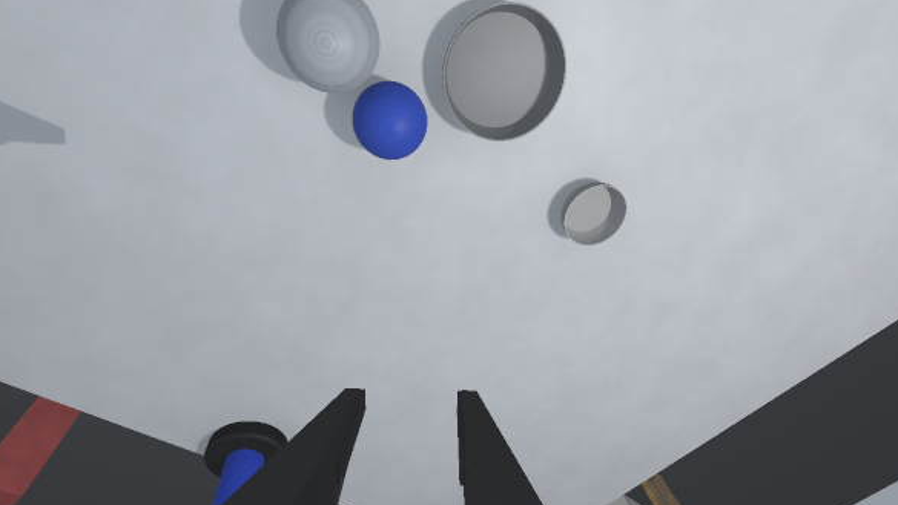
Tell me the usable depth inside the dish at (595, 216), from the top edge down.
approx. 1.9 cm
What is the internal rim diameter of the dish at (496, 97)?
approx. 9.5 cm
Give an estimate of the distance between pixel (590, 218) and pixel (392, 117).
approx. 23.2 cm
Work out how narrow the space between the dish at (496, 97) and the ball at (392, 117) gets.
approx. 1.8 cm
